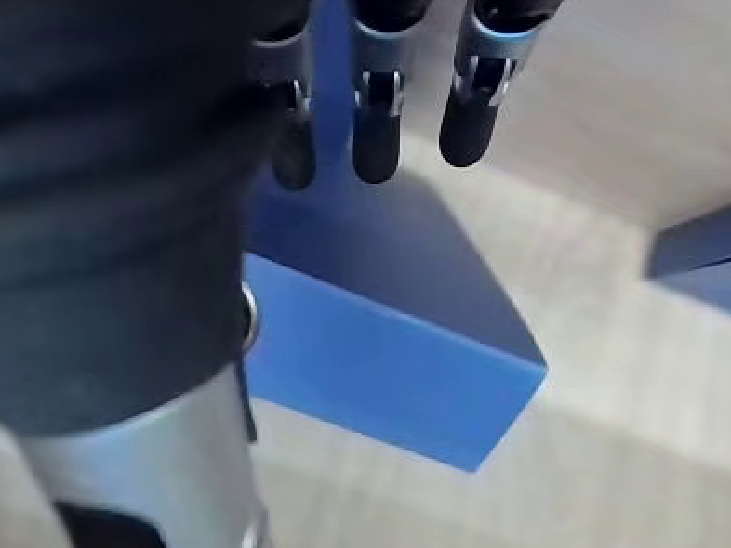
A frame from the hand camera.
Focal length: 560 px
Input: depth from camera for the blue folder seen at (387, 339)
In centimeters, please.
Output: approximately 15.5 cm
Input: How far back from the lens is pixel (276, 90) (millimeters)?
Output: approximately 56 mm
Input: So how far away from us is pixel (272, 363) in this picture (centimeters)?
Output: approximately 15.0 cm
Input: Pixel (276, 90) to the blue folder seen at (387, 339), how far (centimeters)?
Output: approximately 10.7 cm
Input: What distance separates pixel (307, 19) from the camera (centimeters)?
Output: approximately 12.7 cm
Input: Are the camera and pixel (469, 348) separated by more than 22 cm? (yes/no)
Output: no
